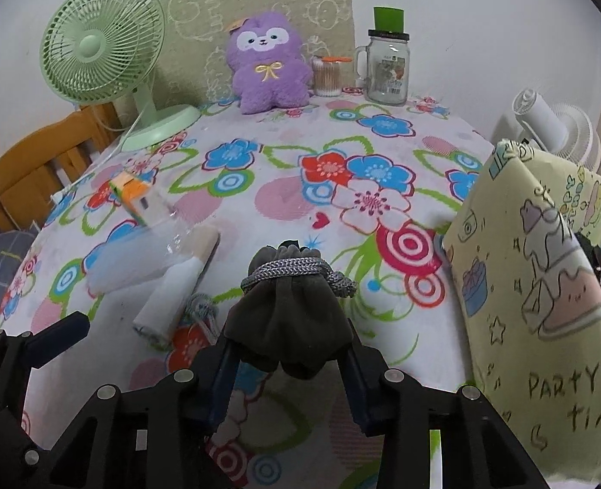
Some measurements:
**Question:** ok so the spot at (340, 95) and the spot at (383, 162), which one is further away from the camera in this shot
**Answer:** the spot at (340, 95)

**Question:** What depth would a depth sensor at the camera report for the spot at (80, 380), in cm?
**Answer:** 12.3 cm

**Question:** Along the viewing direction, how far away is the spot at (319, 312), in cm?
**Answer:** 9.9 cm

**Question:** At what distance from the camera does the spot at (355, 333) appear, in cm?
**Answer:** 10.1 cm

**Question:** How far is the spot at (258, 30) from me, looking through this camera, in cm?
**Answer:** 35.5 cm

